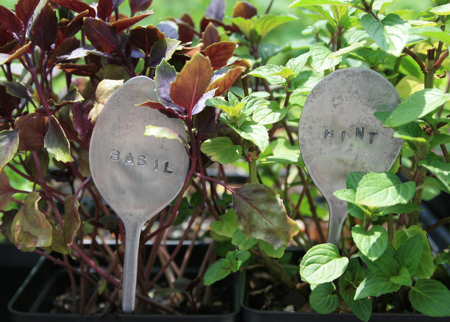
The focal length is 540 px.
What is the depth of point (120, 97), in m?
0.23
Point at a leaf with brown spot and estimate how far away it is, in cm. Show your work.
Pixel: (263, 215)
Edges: (237, 188), (288, 242)
Size in the image = √((288 − 237)² + (242 − 188)²) = 74 px
Actual size ≈ 3.1 cm
Depth = focal length × actual size / size in the image = 540 × 3.1 / 74 = 22.6 cm
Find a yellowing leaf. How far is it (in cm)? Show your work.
Pixel: (31, 225)
Edges: (29, 193), (32, 246)
Size in the image = √((32 − 29)² + (246 − 193)²) = 53 px
Actual size ≈ 2.3 cm
Depth = focal length × actual size / size in the image = 540 × 2.3 / 53 = 23.4 cm
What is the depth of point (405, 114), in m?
0.20
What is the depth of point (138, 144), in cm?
23.3
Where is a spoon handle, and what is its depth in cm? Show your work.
Pixel: (130, 266)
Edges: (127, 313), (133, 221)
Size in the image = √((133 − 127)² + (313 − 221)²) = 92 px
Actual size ≈ 4.1 cm
Depth = focal length × actual size / size in the image = 540 × 4.1 / 92 = 24.1 cm
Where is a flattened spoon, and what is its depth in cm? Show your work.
Pixel: (136, 166)
Edges: (132, 310), (136, 78)
Size in the image = √((136 − 132)² + (310 − 78)²) = 232 px
Actual size ≈ 10.1 cm
Depth = focal length × actual size / size in the image = 540 × 10.1 / 232 = 23.5 cm
